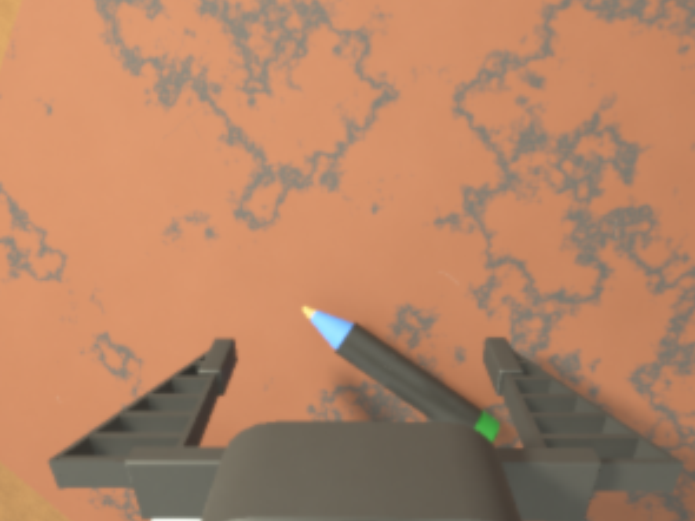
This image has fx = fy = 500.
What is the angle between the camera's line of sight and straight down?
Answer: 20 degrees
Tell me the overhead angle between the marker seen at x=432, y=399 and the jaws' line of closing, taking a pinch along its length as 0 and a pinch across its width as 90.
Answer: 32 degrees
